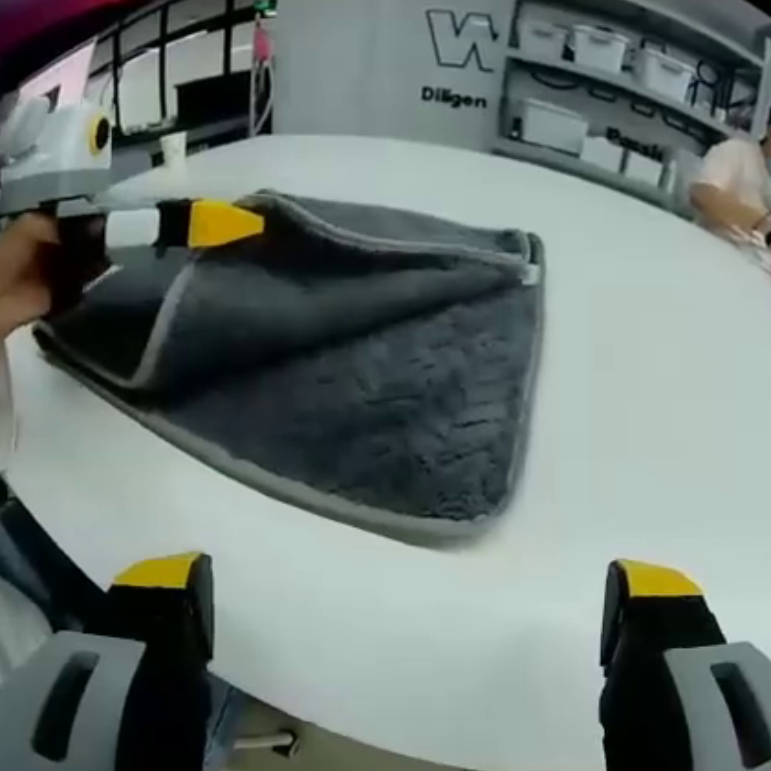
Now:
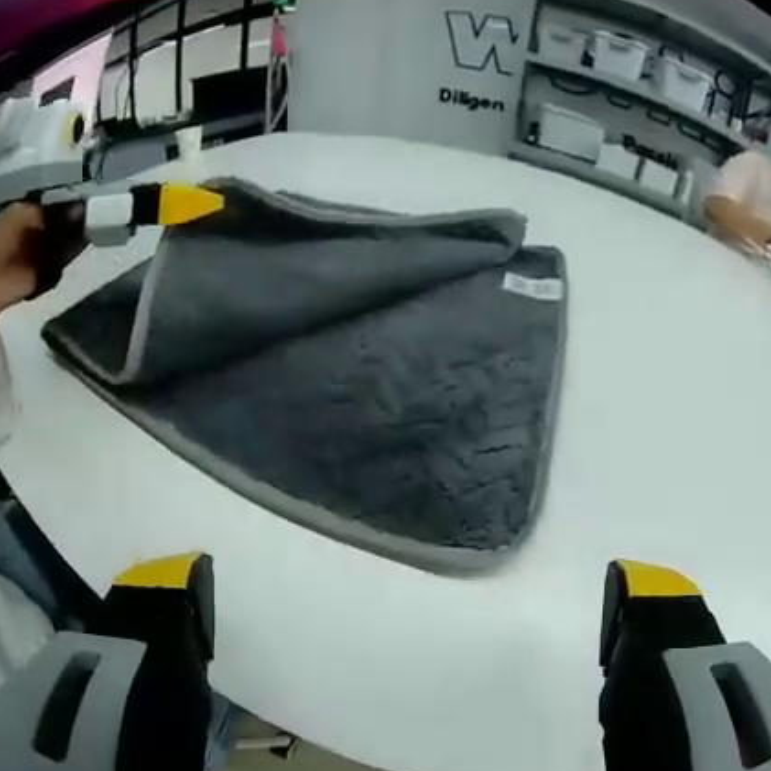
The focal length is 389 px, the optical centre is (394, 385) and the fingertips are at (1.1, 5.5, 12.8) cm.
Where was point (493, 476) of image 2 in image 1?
[471, 448]
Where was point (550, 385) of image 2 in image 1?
[528, 364]
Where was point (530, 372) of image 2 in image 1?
[507, 351]
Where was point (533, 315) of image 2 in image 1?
[511, 298]
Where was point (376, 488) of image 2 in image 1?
[354, 461]
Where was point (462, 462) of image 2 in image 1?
[440, 435]
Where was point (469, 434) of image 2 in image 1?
[447, 410]
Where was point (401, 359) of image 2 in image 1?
[381, 341]
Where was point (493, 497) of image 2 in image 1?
[471, 468]
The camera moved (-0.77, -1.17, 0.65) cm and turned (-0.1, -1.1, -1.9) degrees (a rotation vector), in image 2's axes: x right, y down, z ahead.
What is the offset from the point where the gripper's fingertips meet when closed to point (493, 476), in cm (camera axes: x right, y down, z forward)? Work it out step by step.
In image 1: (471, 448)
Lens distortion: too large to triangulate
Depth ≈ 18.3 cm
Right of the camera ≈ 4.9 cm
Down from the camera ≈ 4.5 cm
Offset = (right, down, depth) − fingertips = (4.9, 4.5, 18.3) − (1.1, 5.5, 12.8) = (3.8, -1.0, 5.5) cm
Between the fingers? no
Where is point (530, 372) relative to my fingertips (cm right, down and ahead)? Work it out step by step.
In image 1: (507, 351)
Lens distortion: small
Corrected for the turn = (507, 351) rotated by (0.1, 1.1, 1.9) degrees = (516, 354)
Parallax in y = 354 − 372 = -18 px
Pixels from centre = 354 − 385 = -31 px
Depth = (focal length × move down − pixels from centre × move ahead) ÷ parallax = (389 × (-1.17) − (-31) × 0.65) ÷ (-18) = (-455.13 − (-20.15)) ÷ (-18) = -434.98 ÷ (-18) = 24.2 cm
Right of the camera ≈ 8.8 cm
Down from the camera ≈ -0.8 cm
Offset = (right, down, depth) − fingertips = (8.8, -0.8, 24.2) − (1.1, 5.5, 12.8) = (7.7, -6.3, 11.4) cm
Between the fingers? no
